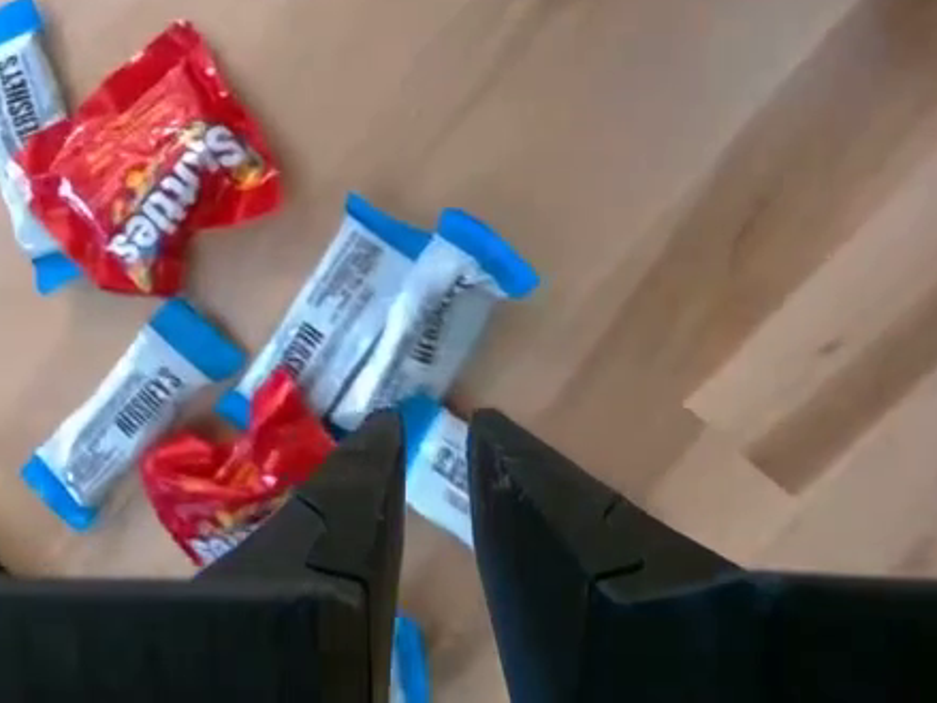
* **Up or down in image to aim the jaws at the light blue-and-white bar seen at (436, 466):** Down.
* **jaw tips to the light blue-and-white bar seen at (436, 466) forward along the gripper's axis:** 3.5 inches.
